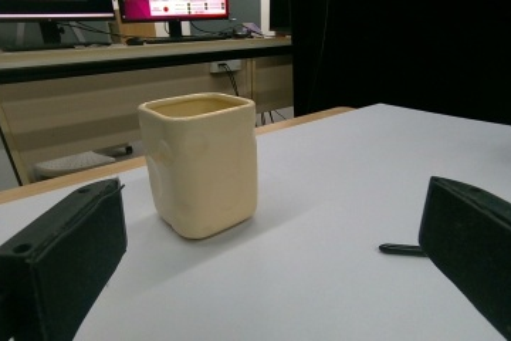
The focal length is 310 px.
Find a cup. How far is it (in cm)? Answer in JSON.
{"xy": [198, 127], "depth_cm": 22.3}
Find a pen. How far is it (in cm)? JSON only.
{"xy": [392, 249], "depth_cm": 24.1}
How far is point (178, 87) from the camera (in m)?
1.52
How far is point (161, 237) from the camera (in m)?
0.28
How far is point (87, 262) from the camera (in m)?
0.07
